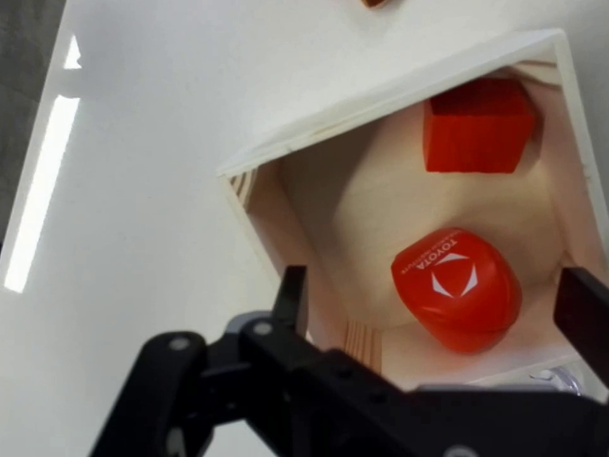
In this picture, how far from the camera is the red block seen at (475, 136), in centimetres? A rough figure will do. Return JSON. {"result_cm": 18}
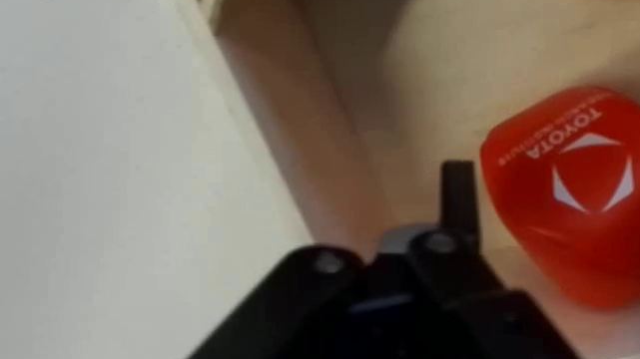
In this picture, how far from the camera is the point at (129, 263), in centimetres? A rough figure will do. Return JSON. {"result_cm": 27}
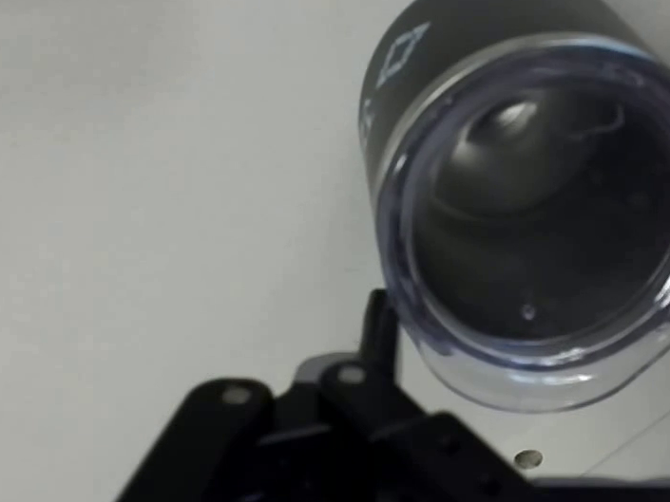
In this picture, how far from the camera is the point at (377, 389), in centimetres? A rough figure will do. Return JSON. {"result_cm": 12}
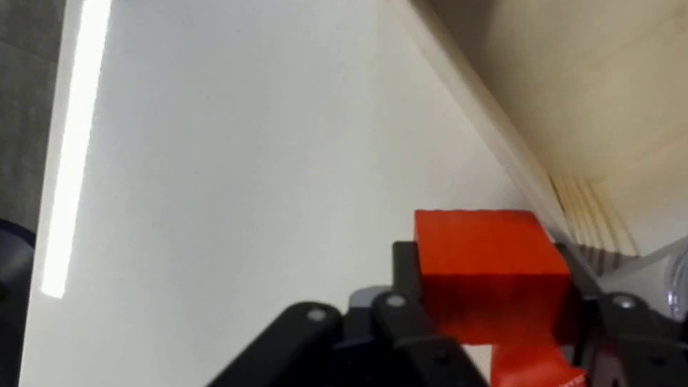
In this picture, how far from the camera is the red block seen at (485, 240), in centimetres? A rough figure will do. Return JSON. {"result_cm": 16}
